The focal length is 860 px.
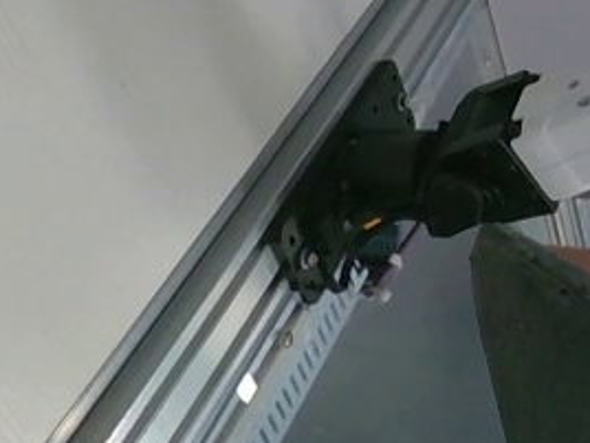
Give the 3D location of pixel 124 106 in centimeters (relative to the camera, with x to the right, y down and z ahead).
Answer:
(-8.7, -5.8, 43.1)

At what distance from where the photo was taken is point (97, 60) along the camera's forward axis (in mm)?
412

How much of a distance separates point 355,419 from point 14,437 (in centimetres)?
32.5

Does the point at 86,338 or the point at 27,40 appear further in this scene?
the point at 86,338

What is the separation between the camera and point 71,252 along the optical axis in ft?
1.342

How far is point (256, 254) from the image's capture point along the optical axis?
53.8cm

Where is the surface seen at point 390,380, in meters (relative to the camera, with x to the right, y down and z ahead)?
(0.074, 0.124, 0.705)

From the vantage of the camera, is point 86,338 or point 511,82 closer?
point 86,338

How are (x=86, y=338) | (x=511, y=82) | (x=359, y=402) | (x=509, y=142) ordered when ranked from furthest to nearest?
(x=359, y=402)
(x=511, y=82)
(x=509, y=142)
(x=86, y=338)

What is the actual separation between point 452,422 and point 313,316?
0.925ft

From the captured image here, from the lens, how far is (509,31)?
86.1 cm

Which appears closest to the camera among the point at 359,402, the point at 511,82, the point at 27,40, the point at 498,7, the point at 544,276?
the point at 544,276

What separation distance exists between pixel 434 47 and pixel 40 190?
1.470 feet

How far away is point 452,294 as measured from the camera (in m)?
0.803

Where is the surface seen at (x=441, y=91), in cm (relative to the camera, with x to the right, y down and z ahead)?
(12.7, -11.5, 76.3)

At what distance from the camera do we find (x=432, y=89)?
744 millimetres

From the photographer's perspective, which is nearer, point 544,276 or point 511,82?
point 544,276

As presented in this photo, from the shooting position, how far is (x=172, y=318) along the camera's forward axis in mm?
479

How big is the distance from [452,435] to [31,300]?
527 millimetres

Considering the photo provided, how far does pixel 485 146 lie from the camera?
1.678 feet

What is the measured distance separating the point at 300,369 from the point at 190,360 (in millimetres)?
115

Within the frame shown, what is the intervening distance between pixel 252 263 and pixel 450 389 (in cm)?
34.4

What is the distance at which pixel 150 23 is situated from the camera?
44.2cm
